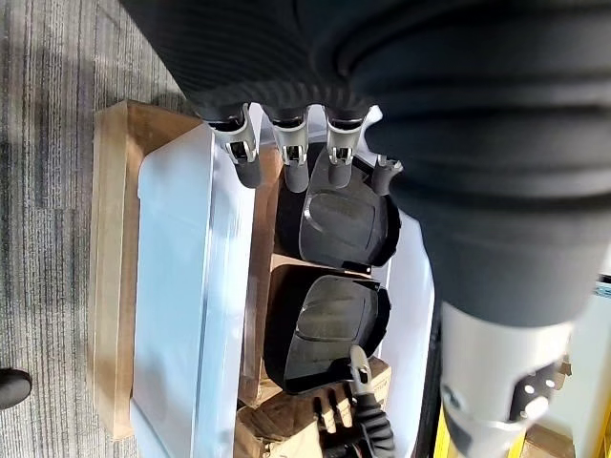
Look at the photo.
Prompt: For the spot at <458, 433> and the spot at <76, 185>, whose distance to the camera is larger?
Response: the spot at <76, 185>

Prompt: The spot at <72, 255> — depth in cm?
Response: 56.3cm

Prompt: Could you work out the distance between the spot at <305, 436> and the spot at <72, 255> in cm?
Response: 52.9cm

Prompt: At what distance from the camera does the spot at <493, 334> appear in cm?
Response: 6.2cm

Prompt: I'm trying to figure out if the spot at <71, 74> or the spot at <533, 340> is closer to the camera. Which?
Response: the spot at <533, 340>

